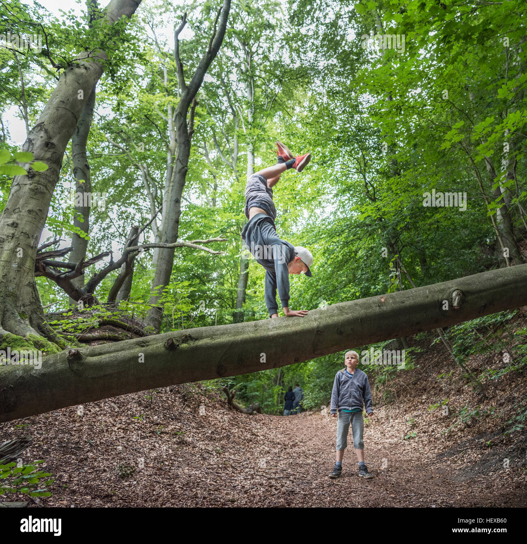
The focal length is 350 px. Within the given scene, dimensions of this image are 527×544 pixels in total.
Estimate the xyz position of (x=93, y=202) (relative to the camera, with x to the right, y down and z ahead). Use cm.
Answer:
(-819, -333, 1667)

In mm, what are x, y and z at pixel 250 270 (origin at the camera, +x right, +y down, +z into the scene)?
(-621, -76, 16359)

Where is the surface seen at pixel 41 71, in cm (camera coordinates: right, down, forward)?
(-627, -567, 978)

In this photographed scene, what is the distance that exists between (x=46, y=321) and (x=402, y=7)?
5.61 meters

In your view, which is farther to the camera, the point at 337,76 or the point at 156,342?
the point at 337,76

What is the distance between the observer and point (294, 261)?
3402 mm

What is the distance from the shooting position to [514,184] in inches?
203

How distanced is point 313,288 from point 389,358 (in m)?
3.28

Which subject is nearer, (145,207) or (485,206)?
(485,206)

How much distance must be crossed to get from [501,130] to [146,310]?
6.32 meters

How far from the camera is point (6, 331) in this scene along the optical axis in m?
3.21

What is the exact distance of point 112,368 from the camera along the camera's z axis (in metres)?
2.50

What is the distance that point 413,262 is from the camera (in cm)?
1053

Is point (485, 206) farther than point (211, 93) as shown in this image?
No

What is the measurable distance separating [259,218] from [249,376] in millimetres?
9793

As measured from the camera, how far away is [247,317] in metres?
14.1

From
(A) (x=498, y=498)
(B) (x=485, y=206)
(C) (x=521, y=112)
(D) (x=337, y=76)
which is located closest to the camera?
(A) (x=498, y=498)

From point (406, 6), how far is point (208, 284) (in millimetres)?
12637

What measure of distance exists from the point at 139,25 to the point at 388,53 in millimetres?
15512

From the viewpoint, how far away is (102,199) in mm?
16922

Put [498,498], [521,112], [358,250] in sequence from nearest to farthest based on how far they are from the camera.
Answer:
[498,498] < [521,112] < [358,250]

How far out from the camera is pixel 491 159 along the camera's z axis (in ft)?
19.1

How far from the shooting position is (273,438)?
771cm
